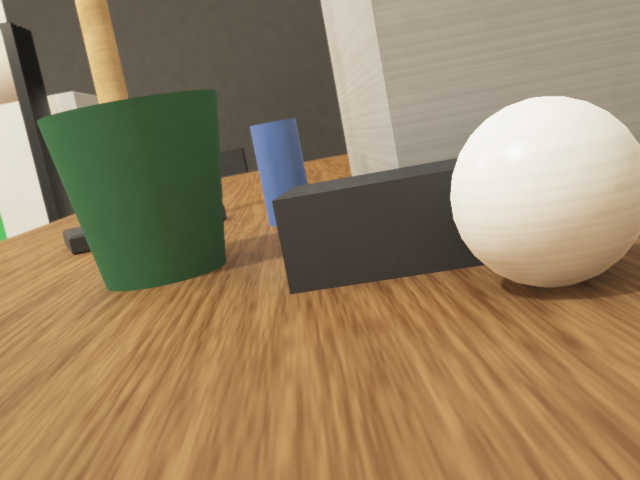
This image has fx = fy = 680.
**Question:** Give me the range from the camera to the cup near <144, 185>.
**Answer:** The cup near <144, 185> sits about 31.5 centimetres away.

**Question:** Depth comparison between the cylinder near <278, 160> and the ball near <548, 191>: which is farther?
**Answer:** That would be the cylinder.

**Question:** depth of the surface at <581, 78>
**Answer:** Approximately 30.0 centimetres.

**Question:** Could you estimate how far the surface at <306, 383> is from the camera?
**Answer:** 16.6 centimetres or so.

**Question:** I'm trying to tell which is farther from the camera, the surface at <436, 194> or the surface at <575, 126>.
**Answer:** I think the surface at <436, 194>.

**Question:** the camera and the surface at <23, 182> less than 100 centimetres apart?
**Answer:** no

